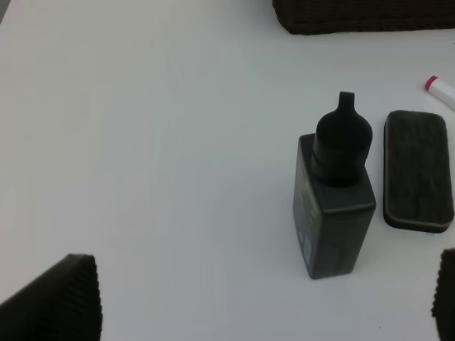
The physical width of the black eraser comes out to 5.2 cm.
The depth at the dark green pump bottle is 30.0 cm.
distance from the dark green pump bottle at (335, 193) to the black eraser at (418, 170) is roughly 13.7 cm
